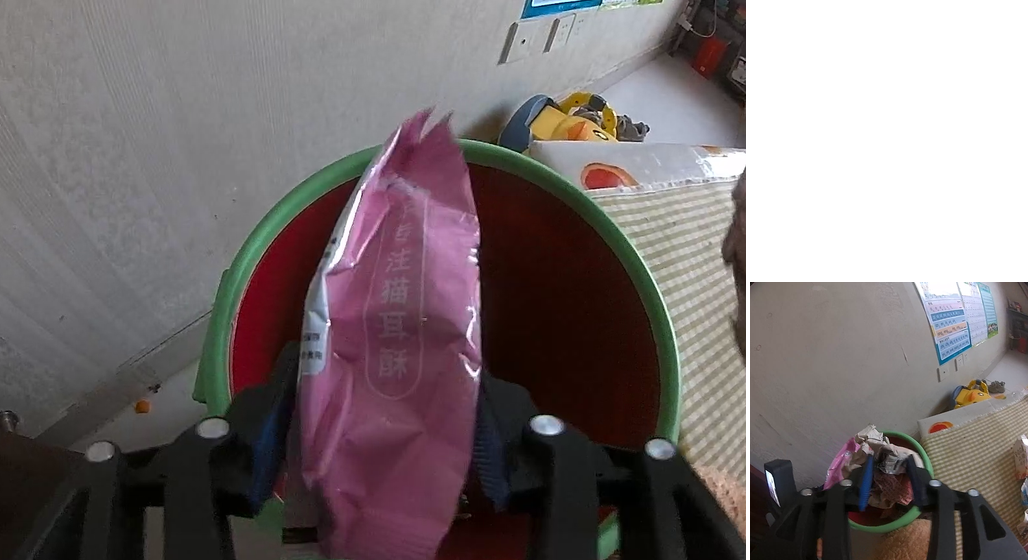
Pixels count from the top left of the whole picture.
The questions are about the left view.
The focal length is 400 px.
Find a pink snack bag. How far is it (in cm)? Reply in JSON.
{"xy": [393, 337], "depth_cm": 9.8}
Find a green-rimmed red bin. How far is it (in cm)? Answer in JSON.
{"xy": [633, 262], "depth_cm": 20.0}
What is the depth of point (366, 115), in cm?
51.1
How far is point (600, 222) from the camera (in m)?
0.216
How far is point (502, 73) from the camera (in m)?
0.676
